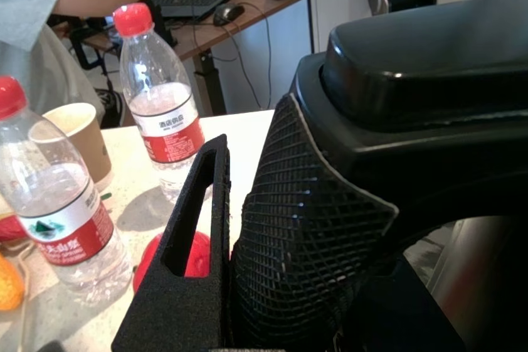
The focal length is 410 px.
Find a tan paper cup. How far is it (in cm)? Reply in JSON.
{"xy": [73, 117], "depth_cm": 48.0}
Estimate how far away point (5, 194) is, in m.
0.290
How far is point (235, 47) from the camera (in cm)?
171.0
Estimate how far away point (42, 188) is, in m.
0.292
